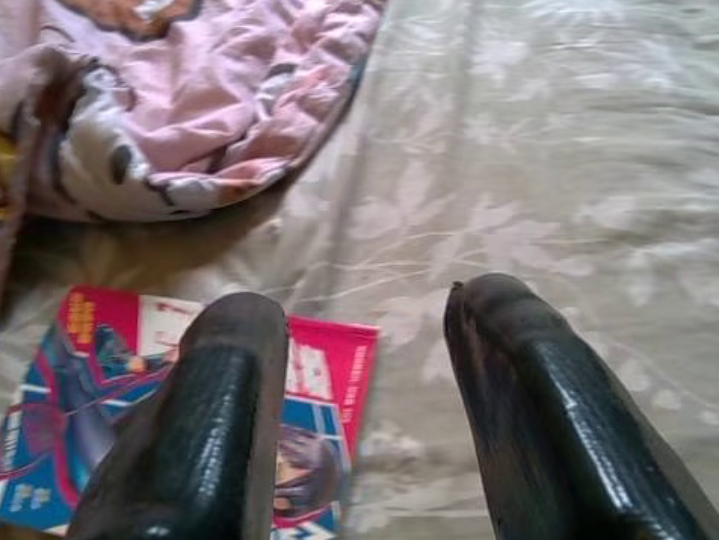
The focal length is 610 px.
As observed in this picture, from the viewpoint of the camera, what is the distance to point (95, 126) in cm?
37.6

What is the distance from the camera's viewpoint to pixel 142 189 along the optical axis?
37.4 centimetres

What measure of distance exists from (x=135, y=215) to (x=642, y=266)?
0.327 m

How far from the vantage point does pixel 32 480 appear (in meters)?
0.328

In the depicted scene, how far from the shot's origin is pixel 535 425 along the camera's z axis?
0.065m

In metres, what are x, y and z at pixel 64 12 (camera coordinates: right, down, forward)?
(-0.252, -0.219, 0.517)

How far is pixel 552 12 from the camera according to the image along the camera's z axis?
518 millimetres

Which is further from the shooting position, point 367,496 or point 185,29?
point 185,29

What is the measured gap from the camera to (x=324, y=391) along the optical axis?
34.1 cm

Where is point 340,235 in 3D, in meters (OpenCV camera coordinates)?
(-0.013, -0.023, 0.409)

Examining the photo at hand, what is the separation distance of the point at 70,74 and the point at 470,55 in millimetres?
300

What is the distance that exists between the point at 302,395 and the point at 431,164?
0.195 metres

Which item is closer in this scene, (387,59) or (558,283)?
(558,283)

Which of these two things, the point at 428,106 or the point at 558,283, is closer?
the point at 558,283

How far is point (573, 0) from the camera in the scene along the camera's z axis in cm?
52.5

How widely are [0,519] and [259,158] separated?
263 mm

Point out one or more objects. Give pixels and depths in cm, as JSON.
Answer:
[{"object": "book", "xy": [80, 418], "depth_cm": 34.7}]

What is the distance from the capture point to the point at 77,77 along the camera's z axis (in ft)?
1.266
